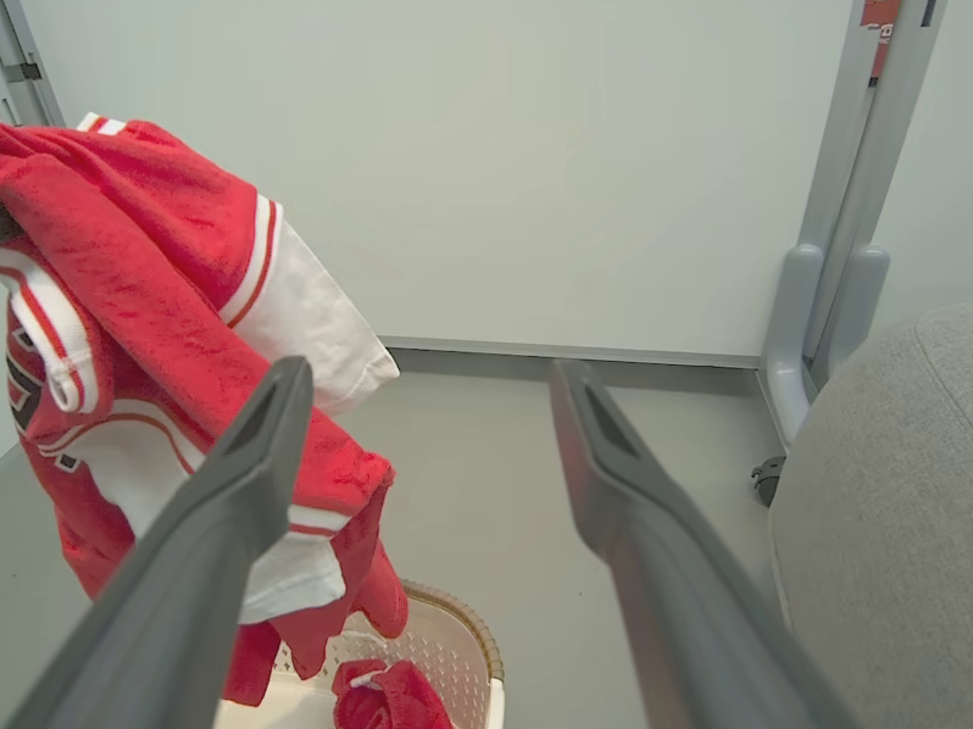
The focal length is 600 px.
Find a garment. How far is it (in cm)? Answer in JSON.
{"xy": [390, 716], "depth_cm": 44.2}
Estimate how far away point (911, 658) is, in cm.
27.2
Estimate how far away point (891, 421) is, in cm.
34.7
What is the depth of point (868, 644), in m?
0.307
